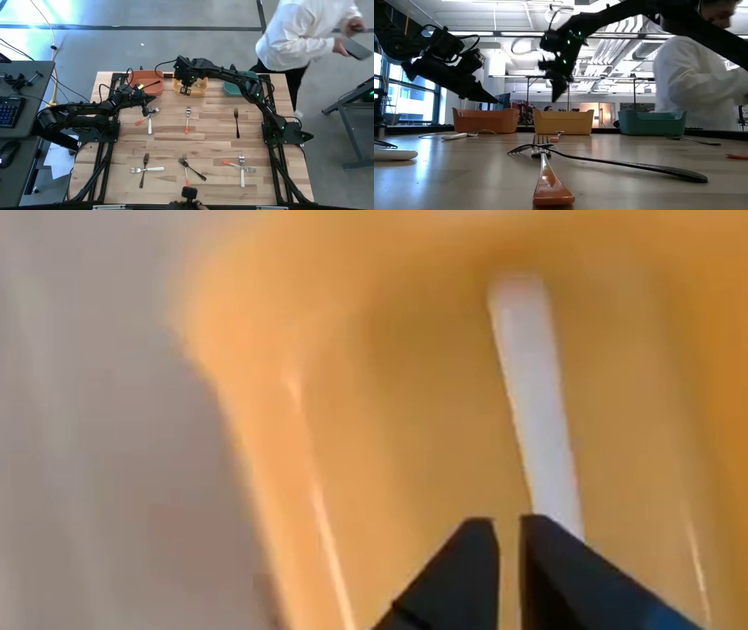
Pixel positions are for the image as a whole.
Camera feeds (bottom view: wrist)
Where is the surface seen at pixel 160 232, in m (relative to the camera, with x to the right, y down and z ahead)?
(-0.058, -0.052, 0.201)

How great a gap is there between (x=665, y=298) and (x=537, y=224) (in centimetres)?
5.2

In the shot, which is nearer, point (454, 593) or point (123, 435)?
point (454, 593)

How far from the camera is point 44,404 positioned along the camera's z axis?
196 millimetres

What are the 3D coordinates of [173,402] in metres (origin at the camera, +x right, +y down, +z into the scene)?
(-0.055, -0.005, 0.200)

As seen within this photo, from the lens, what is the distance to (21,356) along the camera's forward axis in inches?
7.72

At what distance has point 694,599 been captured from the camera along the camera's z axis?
20.6cm

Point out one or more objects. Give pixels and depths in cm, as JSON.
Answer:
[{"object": "yellow bin", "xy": [384, 340], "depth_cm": 20.0}, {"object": "white-handled fork", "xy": [534, 393], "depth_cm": 20.2}]

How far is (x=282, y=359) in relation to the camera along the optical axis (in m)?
0.195

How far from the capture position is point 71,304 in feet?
0.649

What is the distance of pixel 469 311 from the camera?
7.90 inches

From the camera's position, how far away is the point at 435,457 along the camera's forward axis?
0.203m

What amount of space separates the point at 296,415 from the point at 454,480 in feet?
0.161

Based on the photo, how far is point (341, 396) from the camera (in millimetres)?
201

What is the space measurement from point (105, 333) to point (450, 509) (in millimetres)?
107

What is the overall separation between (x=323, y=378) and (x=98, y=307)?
63mm

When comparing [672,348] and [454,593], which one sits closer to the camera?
[454,593]
